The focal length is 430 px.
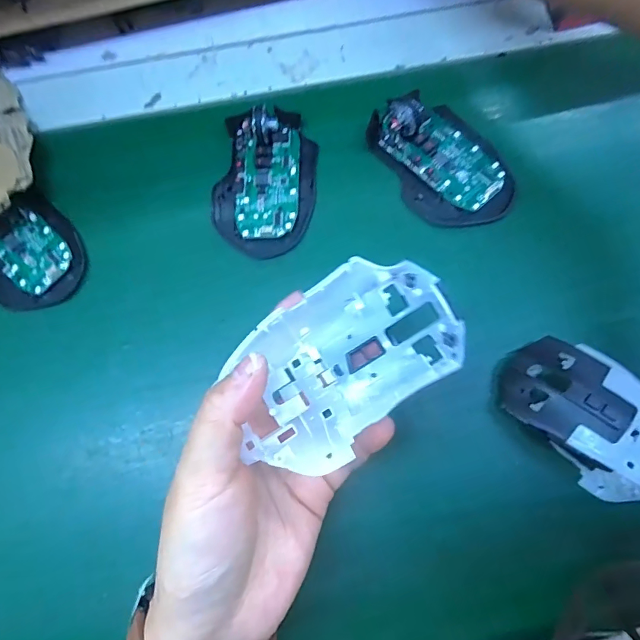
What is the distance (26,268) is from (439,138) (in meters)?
0.318

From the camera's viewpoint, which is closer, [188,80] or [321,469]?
[321,469]

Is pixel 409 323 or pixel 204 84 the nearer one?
pixel 409 323

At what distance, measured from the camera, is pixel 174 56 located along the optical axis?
36.1cm

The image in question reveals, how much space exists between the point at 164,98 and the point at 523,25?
296 millimetres

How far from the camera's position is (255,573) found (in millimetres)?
176

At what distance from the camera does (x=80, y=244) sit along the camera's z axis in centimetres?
32.3

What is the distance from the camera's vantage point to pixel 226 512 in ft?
0.530

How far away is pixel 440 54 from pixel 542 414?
0.934 feet

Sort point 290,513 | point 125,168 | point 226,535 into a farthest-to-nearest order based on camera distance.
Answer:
point 125,168 → point 290,513 → point 226,535

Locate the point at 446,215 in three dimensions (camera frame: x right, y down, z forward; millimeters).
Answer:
(91, -76, 312)

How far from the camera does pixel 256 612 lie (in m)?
0.173

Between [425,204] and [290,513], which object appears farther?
[425,204]

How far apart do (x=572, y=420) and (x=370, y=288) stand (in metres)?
0.145

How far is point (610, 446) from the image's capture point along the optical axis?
23.6 centimetres

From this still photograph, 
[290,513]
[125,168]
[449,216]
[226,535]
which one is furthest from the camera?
[125,168]

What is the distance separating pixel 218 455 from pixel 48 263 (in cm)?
24.2

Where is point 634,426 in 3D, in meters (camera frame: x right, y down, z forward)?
(0.173, 0.059, 0.236)

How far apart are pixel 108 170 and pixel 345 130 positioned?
19.0 cm

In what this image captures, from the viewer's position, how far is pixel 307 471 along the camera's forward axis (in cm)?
18.1

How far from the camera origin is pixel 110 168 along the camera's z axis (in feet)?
1.115

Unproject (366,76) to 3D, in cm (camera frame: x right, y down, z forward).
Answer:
(3.8, -19.6, 34.6)

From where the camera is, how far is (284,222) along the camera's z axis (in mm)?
310
